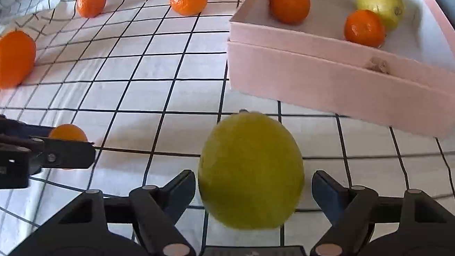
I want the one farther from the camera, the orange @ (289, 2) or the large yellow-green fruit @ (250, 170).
the orange
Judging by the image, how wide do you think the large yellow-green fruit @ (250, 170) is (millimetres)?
That'd be about 49 millimetres.
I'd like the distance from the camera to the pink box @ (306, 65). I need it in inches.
Somewhere near 7.1 inches.
